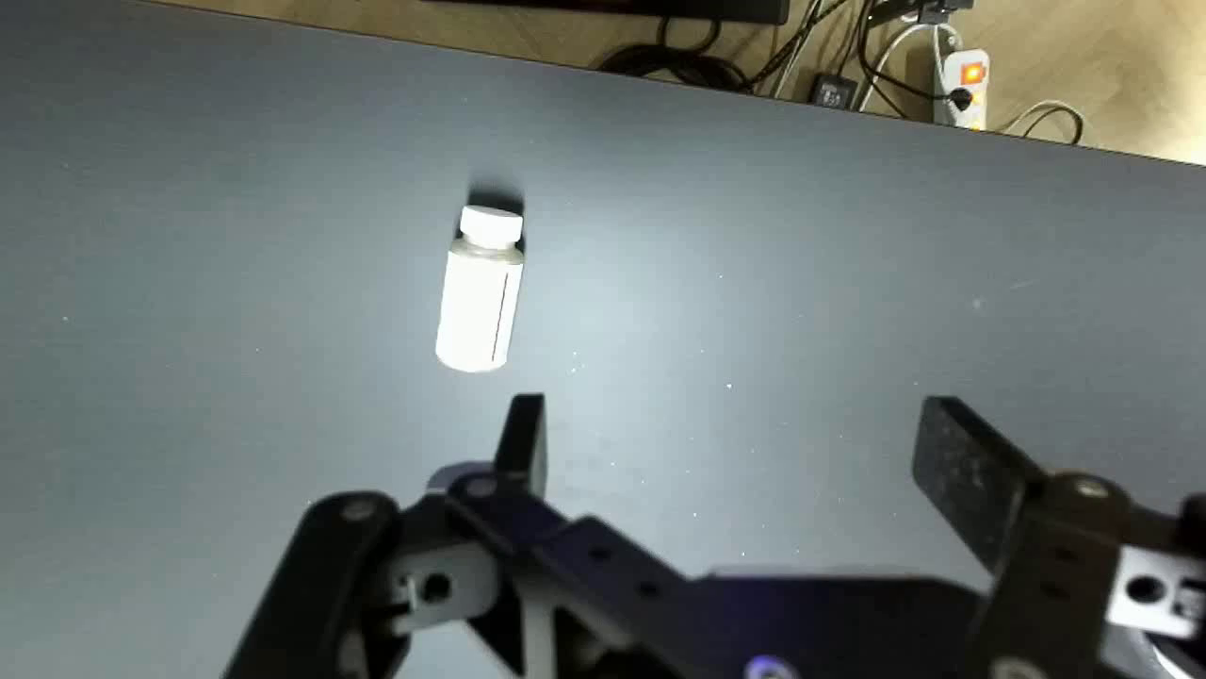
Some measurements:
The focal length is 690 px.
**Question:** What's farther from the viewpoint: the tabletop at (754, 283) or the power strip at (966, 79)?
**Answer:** The power strip

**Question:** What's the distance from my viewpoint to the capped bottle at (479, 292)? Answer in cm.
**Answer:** 46.6 cm

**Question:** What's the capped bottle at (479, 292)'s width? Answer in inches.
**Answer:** 2.0 in

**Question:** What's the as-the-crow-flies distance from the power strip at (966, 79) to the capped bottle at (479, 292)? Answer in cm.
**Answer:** 114.7 cm

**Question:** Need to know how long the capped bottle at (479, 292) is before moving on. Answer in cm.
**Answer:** 11.4 cm

